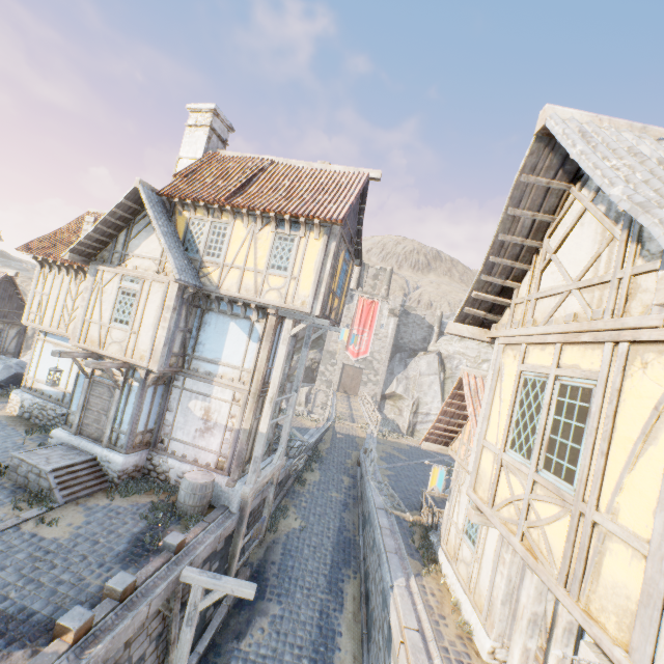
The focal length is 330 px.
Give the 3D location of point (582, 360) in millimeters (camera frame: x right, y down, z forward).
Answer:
(3122, 355, 4137)

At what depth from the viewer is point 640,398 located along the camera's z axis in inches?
128

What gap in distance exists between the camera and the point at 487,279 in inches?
238

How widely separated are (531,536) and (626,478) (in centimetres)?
167

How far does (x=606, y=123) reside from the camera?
4570 millimetres

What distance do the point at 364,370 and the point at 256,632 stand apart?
1427 inches

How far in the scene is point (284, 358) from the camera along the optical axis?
36.8ft

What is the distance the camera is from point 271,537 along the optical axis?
14000 millimetres

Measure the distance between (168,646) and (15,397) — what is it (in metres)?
12.9

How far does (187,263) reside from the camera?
11.2 metres

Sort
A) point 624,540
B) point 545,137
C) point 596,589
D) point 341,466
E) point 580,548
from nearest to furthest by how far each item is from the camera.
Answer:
point 624,540 < point 596,589 < point 580,548 < point 545,137 < point 341,466

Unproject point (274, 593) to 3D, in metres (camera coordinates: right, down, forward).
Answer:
(-2.01, 9.14, 11.59)

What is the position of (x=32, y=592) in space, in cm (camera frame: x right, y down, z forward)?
(-593, 517, 658)

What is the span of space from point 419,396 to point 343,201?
37.0 m

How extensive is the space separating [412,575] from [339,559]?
4938 mm

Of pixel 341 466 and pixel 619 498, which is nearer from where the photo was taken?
pixel 619 498

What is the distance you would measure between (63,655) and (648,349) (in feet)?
31.2

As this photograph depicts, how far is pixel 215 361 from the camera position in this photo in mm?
11727

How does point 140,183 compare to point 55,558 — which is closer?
point 55,558

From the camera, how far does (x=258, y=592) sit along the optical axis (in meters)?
11.5

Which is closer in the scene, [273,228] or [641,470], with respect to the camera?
[641,470]

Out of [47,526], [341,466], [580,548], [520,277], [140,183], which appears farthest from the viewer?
[341,466]

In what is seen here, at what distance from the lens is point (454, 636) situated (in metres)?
7.98
